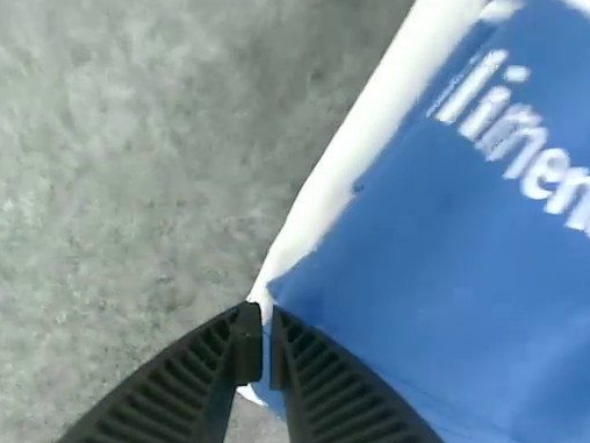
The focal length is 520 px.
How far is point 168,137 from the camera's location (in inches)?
6.13

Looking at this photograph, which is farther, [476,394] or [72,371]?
[72,371]

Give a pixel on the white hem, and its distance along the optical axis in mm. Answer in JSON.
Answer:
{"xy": [380, 128], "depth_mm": 142}

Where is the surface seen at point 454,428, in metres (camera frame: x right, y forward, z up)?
(0.042, 0.136, -0.054)

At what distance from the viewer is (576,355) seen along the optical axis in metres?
0.140

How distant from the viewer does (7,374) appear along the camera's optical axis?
173mm

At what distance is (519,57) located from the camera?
128mm

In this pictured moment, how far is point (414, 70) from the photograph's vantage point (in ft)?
0.459

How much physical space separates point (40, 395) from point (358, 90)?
14.3 centimetres

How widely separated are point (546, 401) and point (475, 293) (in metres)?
0.038

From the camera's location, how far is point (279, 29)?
149mm

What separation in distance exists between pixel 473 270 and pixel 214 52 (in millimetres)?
93

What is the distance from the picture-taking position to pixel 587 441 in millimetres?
143

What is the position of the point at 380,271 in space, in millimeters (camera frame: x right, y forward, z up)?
(21, 131, -13)

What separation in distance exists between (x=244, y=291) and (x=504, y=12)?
10.9 centimetres

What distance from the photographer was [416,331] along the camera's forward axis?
133mm

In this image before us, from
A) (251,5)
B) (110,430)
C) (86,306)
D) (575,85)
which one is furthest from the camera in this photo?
(86,306)
